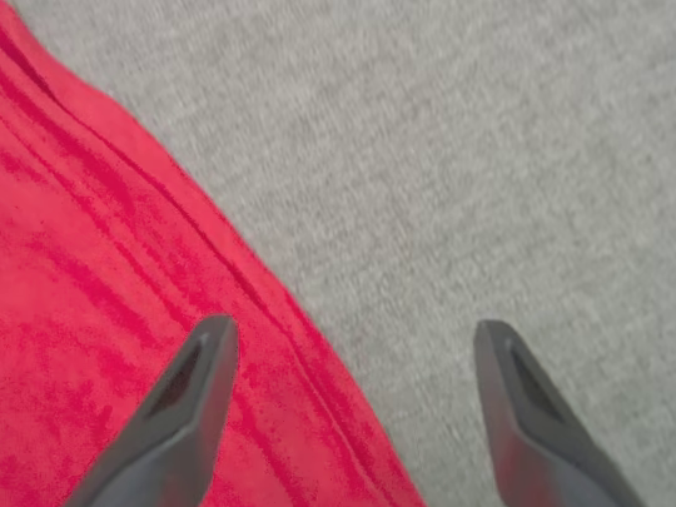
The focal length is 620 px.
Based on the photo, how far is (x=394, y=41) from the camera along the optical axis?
0.471 feet

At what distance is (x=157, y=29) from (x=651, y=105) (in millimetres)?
118

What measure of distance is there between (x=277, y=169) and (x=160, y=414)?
0.072m

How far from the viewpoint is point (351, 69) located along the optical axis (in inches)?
5.66

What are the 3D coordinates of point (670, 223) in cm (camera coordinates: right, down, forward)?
(6.8, -0.6, 12.5)

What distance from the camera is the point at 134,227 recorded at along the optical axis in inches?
5.71

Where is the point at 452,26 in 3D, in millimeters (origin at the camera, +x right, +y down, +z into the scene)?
(26, -52, 142)

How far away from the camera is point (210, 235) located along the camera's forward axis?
14.1 cm

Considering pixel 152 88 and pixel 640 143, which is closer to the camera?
pixel 640 143

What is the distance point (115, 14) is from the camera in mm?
161

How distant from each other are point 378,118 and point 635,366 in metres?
0.075

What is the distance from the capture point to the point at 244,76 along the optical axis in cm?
14.9

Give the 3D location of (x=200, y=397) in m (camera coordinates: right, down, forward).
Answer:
(-0.020, 0.021, 0.087)

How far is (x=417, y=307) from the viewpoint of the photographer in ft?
0.427

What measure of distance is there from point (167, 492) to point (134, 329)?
0.231 ft

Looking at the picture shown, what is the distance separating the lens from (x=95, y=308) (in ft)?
0.472

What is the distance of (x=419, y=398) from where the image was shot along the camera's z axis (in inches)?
4.98

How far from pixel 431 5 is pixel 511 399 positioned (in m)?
0.098

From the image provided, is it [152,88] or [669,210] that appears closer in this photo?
[669,210]
